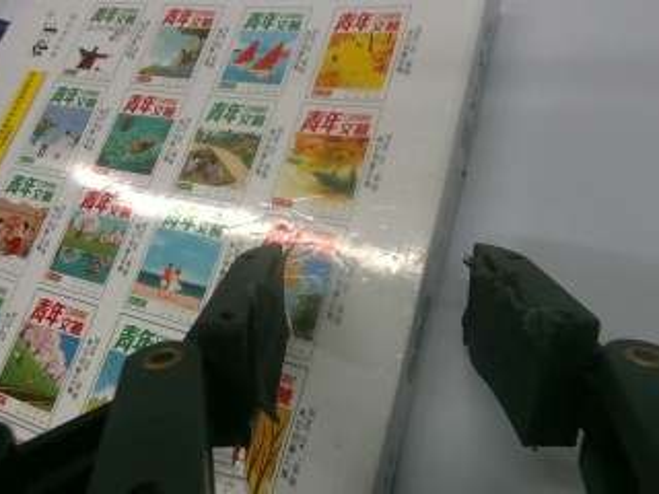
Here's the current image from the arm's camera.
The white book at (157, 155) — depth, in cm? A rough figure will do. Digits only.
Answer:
14
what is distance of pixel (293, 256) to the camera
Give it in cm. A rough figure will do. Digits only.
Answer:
11
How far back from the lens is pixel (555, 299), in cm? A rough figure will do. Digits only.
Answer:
7
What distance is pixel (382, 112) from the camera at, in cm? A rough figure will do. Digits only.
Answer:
11
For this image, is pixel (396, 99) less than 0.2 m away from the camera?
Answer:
yes
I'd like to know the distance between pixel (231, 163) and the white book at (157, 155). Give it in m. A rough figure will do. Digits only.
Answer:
0.03
